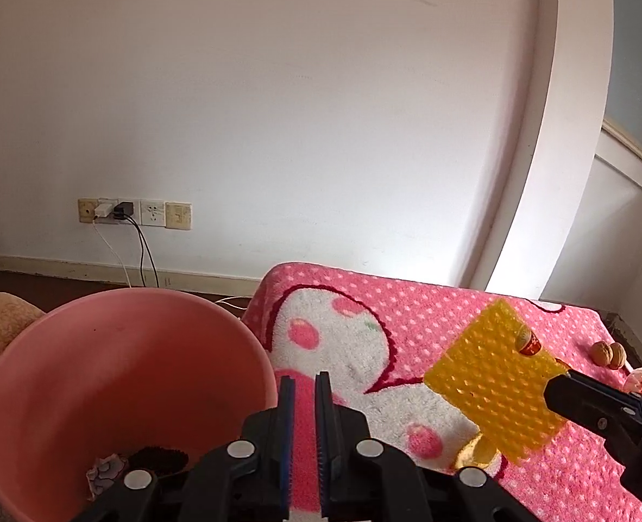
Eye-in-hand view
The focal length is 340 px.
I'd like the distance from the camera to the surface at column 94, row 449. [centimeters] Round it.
24 centimeters.

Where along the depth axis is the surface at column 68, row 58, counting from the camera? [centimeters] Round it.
68 centimeters.

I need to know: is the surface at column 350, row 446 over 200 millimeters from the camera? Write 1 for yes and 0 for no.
0

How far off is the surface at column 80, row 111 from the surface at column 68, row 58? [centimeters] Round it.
20 centimeters.

